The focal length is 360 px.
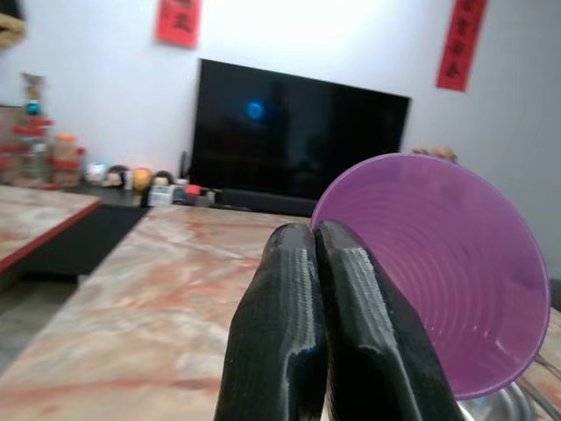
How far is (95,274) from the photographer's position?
1.867 ft

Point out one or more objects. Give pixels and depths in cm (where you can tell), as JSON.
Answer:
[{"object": "dark television", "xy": [288, 141]}, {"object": "cup", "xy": [437, 272], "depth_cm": 14.4}]

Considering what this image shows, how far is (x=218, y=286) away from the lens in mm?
589

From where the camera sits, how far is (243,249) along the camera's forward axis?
0.77 metres

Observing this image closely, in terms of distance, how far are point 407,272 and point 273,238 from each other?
0.09 meters

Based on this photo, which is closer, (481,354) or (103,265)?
(481,354)

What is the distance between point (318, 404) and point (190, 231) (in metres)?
0.81

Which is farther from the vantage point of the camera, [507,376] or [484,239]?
[484,239]

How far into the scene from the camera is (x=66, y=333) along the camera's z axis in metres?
0.42

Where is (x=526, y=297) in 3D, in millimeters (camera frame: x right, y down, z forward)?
(79, 27, 113)

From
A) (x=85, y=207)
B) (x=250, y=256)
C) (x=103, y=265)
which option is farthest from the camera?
(x=85, y=207)

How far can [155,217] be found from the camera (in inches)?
35.69

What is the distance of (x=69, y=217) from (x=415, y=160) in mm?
865

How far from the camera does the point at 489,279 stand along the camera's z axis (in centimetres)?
12.8

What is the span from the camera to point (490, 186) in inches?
4.97

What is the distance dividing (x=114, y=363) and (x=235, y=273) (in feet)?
0.93

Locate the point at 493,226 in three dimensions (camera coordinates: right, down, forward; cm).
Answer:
(7.7, 0.5, 12.7)

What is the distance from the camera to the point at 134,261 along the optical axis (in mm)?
633
